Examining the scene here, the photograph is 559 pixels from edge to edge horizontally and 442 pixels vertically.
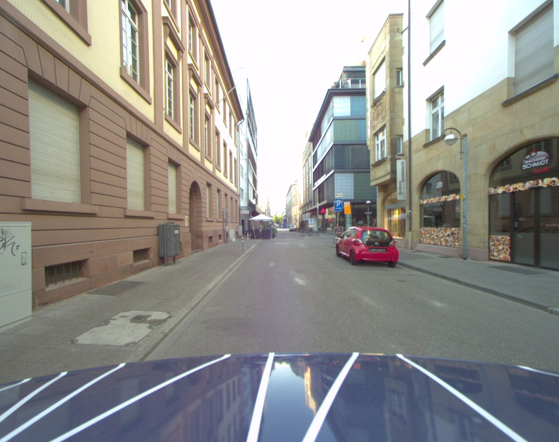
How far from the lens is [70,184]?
519 centimetres

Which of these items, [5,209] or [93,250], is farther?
[93,250]

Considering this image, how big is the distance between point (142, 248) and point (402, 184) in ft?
41.9

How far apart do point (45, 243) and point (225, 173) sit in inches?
698

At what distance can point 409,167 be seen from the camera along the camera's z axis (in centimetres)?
1366

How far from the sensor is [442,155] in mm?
10873

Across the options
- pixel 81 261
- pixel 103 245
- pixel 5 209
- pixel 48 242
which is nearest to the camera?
pixel 5 209

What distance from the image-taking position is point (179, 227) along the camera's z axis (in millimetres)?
10539

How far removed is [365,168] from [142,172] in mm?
26194

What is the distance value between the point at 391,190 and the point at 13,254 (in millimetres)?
16352

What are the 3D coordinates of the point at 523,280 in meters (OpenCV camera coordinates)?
(6.46, 1.58, 6.75)

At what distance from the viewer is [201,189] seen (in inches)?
546

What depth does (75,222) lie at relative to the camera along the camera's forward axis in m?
4.99

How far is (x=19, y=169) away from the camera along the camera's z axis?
3.88 meters

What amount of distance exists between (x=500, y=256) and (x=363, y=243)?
4.32m

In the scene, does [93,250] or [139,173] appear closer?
[93,250]

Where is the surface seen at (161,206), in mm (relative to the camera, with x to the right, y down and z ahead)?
(-4267, -505, 8827)

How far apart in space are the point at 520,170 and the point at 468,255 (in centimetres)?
325

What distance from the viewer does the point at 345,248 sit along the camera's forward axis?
10.1 metres

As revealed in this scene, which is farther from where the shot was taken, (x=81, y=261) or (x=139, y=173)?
(x=139, y=173)

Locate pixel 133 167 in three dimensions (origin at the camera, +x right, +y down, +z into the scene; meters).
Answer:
(-4.49, -1.65, 7.57)

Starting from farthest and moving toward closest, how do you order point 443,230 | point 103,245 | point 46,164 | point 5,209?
point 443,230 → point 103,245 → point 46,164 → point 5,209

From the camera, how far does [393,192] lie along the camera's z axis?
1551 cm
